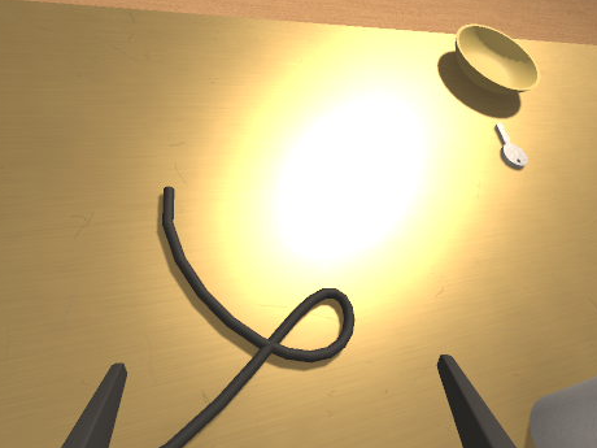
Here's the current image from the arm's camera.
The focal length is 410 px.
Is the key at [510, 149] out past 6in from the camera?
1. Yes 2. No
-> 1
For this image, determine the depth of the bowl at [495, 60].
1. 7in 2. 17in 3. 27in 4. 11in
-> 2
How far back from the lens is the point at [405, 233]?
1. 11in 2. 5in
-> 1
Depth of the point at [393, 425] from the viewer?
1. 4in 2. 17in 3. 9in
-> 3
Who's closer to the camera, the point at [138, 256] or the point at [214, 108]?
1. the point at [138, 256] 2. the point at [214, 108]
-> 1
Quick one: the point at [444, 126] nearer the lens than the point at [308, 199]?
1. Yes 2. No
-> 2
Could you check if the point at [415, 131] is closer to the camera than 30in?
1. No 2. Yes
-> 2
